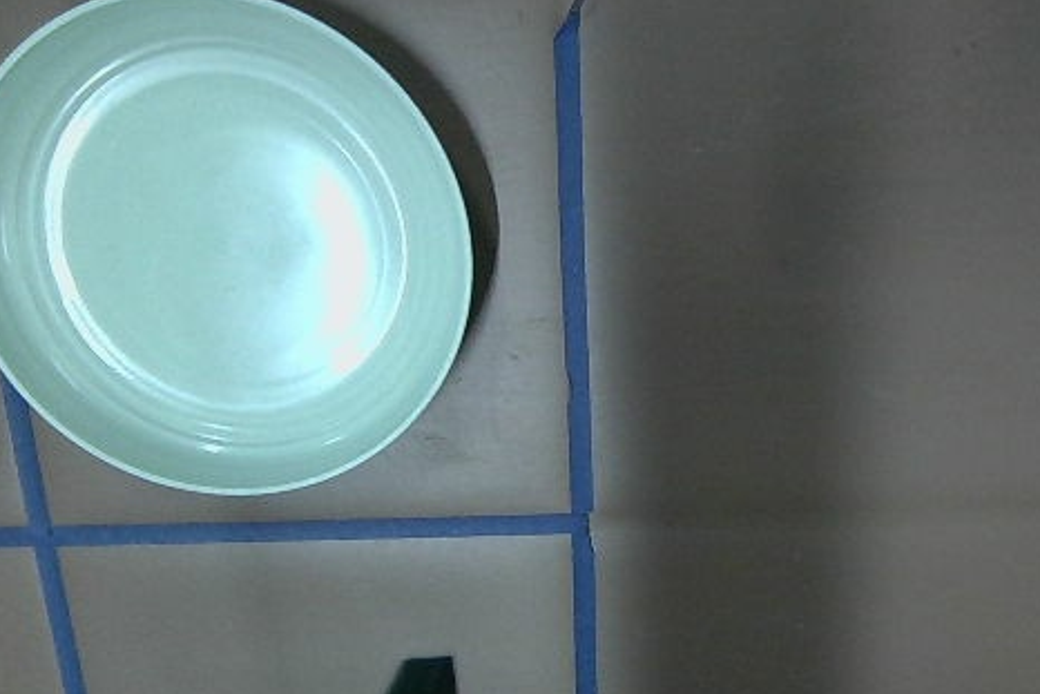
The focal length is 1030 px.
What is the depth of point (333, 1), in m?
0.402
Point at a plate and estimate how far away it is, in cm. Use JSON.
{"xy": [210, 248], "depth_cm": 42.3}
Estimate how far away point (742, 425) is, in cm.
45.5
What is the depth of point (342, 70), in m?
0.394
